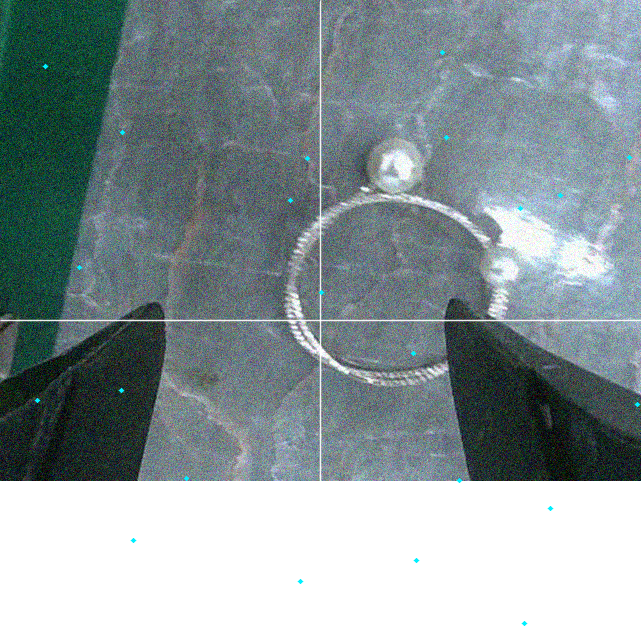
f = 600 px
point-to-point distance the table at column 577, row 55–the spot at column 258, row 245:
4.2 inches.
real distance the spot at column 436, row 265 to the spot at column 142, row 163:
3.8 inches.
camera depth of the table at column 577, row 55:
6.4 inches.
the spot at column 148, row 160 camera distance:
7.3 inches.
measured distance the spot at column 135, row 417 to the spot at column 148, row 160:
3.5 inches.
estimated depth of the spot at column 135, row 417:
4.8 inches.
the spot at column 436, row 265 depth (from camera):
7.4 inches.
